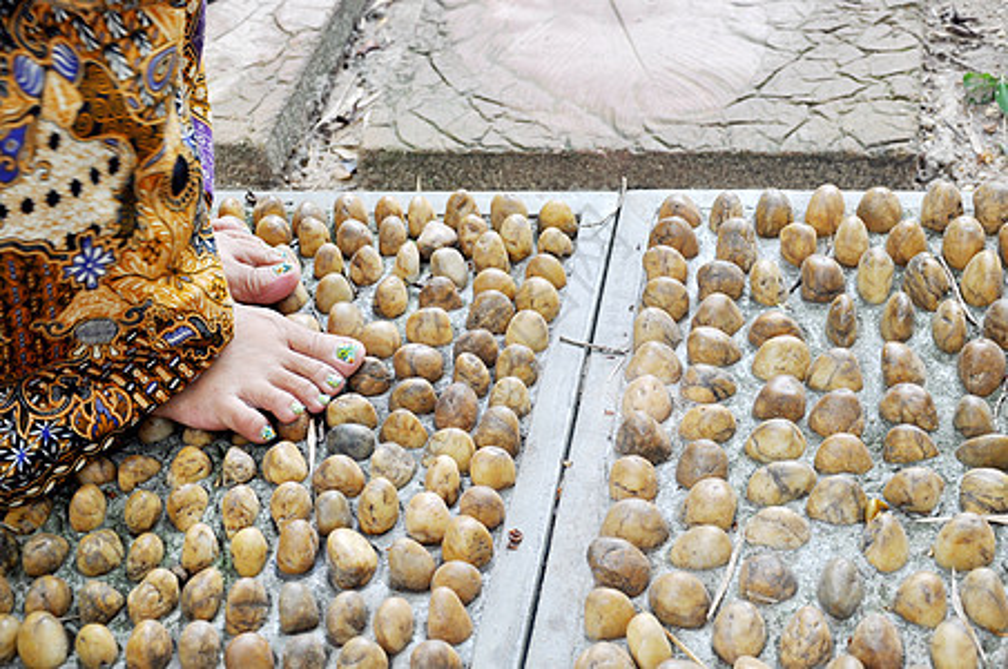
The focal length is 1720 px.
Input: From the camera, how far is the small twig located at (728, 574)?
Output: Close to 108.5 centimeters.
